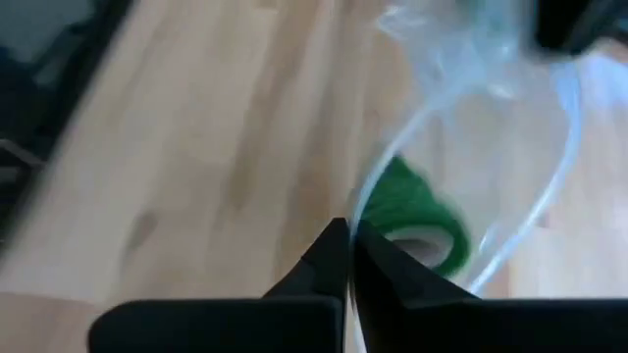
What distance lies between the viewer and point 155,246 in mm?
188

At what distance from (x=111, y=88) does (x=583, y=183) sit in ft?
1.520

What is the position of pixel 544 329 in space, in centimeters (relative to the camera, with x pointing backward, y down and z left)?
(-3.6, 1.7, -2.6)

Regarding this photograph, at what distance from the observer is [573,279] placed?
0.305 m

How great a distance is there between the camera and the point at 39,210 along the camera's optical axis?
17.3 cm

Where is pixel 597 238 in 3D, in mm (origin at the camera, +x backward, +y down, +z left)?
(-336, 65, -297)

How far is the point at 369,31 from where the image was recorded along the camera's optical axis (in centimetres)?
30.2

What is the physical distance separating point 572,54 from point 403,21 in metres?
0.260

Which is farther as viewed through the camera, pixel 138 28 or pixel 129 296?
pixel 138 28

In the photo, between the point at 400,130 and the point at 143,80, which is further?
the point at 400,130

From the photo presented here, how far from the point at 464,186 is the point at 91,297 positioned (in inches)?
11.34

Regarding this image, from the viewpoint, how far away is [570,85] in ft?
1.323

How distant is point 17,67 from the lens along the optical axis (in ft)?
0.518

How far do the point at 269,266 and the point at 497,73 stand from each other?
1.016ft

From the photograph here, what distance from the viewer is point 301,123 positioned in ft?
0.813

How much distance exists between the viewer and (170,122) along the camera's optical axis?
0.695ft

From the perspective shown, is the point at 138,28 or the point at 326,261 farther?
the point at 138,28

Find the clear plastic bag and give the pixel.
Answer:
[491, 118]
